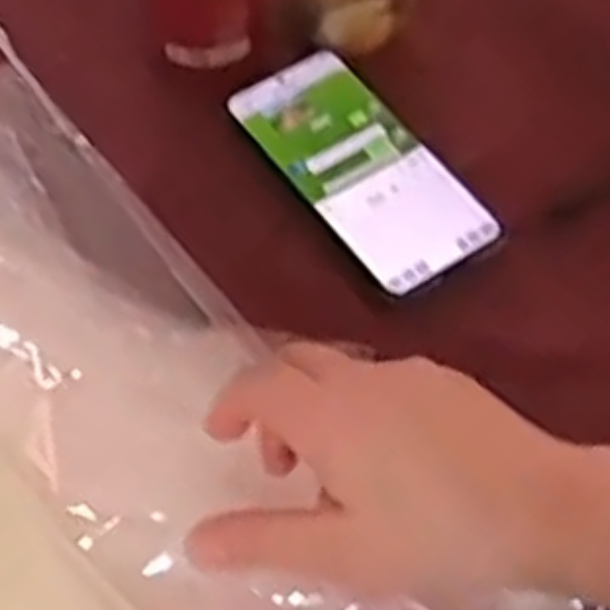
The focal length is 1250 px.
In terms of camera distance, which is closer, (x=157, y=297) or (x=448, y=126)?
(x=157, y=297)

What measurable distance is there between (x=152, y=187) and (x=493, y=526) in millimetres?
321

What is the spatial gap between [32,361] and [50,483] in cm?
5.2

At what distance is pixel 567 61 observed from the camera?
0.733 meters

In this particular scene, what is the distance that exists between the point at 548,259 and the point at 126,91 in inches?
10.00

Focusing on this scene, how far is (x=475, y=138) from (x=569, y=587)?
33.2cm

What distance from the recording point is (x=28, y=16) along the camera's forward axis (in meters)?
0.732

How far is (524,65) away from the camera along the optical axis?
727 millimetres

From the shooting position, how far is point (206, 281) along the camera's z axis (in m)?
0.615

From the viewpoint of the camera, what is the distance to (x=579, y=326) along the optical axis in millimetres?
627

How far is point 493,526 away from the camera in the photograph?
399 mm

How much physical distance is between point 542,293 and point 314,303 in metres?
0.117

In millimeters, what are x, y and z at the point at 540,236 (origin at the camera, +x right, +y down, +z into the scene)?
(123, -36, 651)

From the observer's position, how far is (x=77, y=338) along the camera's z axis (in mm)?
557

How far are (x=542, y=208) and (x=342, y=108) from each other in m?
0.125

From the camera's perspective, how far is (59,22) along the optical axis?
2.398 feet

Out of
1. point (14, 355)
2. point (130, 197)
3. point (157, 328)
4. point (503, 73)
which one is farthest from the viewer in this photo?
point (503, 73)

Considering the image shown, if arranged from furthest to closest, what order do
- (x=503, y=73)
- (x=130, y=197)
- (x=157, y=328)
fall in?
(x=503, y=73) > (x=130, y=197) > (x=157, y=328)

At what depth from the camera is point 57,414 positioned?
502mm

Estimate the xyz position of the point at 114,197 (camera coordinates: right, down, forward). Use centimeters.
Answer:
(-9.9, -5.7, 65.4)

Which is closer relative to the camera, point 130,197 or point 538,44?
point 130,197

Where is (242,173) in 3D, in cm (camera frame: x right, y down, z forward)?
(-3.4, -7.0, 66.7)

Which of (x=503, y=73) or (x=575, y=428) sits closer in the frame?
(x=575, y=428)
